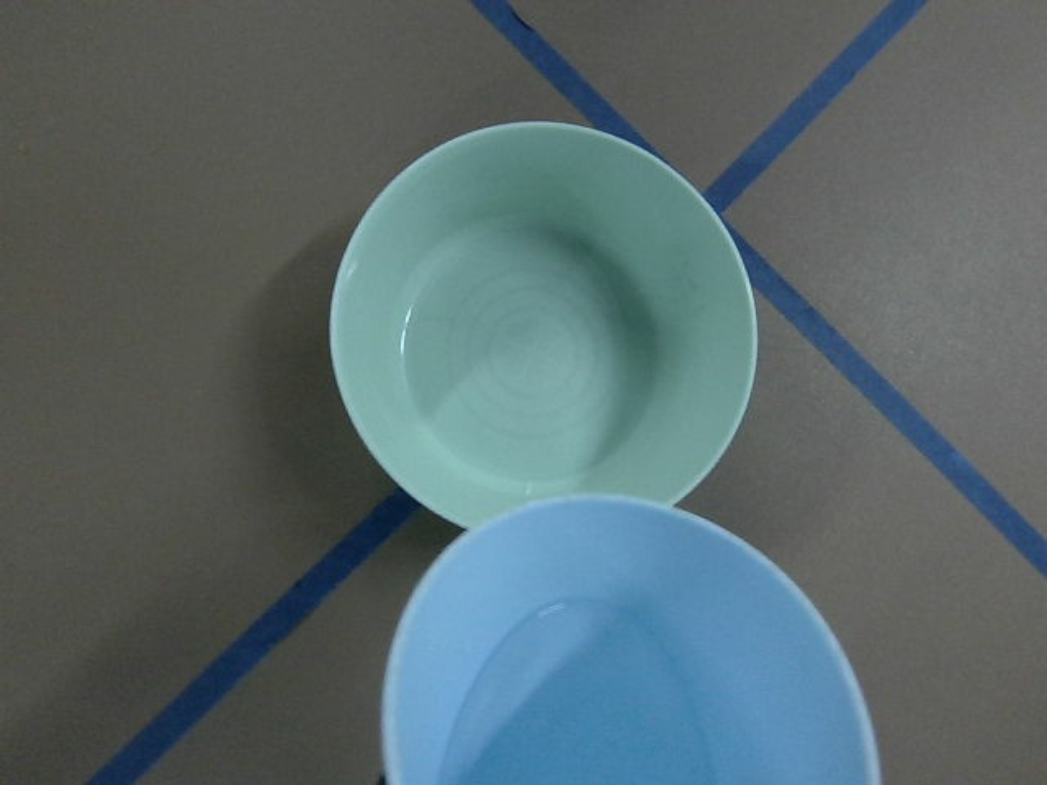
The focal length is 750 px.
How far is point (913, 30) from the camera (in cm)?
28.4
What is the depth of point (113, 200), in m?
0.249
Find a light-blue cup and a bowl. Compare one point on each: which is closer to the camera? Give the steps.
Light-blue cup: pixel (579, 597), depth ≈ 16.1 cm
Bowl: pixel (543, 314), depth ≈ 25.1 cm
Comparison: 16.1 < 25.1
Answer: light-blue cup
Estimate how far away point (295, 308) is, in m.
0.250
